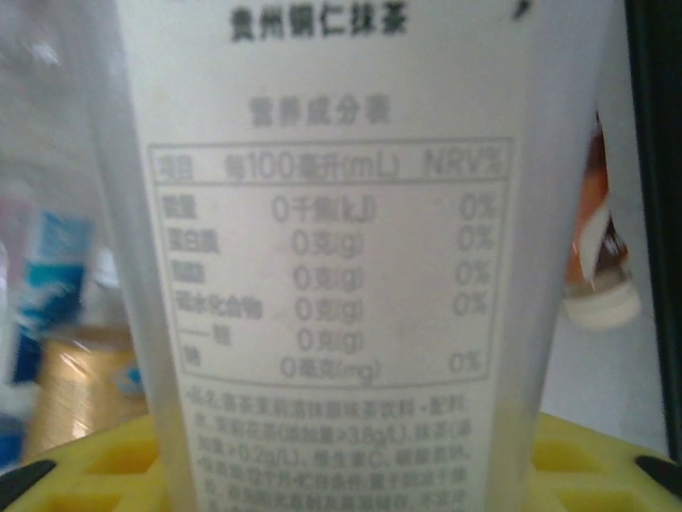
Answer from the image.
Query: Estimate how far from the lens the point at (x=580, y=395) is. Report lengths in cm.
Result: 22.4cm
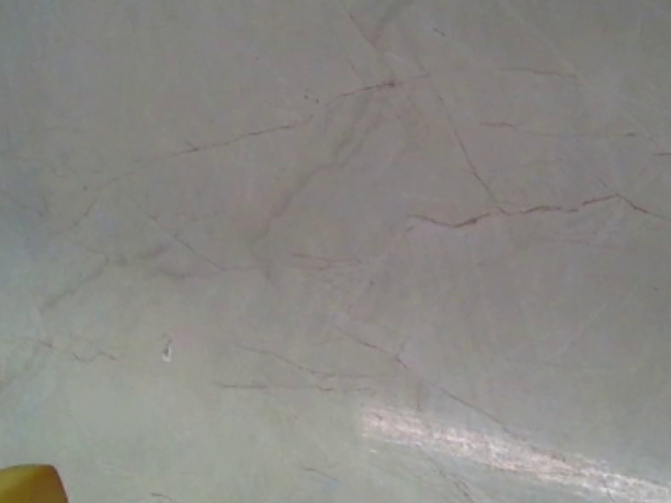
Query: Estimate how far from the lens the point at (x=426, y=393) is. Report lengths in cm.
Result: 23.0cm
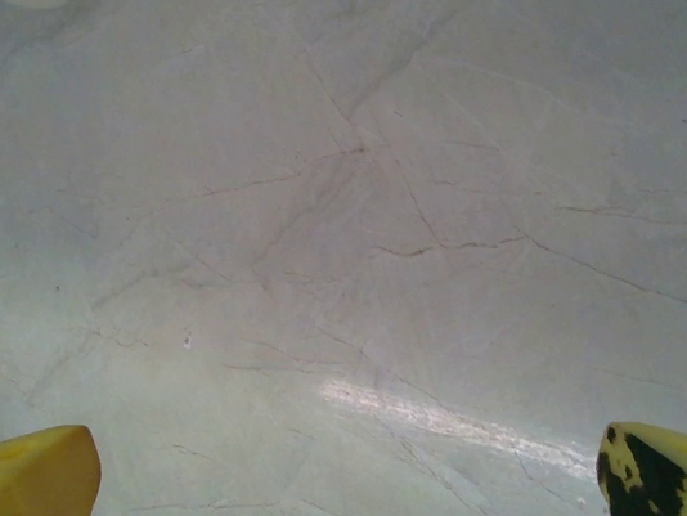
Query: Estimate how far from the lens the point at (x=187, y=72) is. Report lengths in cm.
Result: 28.3cm
